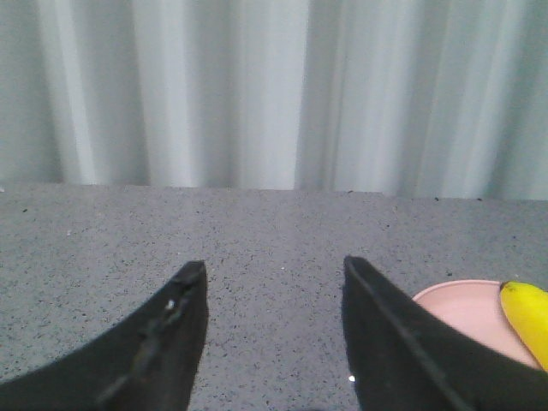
Point (x=528, y=86) sits 57.0 centimetres from the camera.
The distance from point (x=162, y=91) to point (x=187, y=132) is 6.7 centimetres.
Comparing point (x=135, y=171) with point (x=486, y=330), the nearer to the camera is point (x=486, y=330).
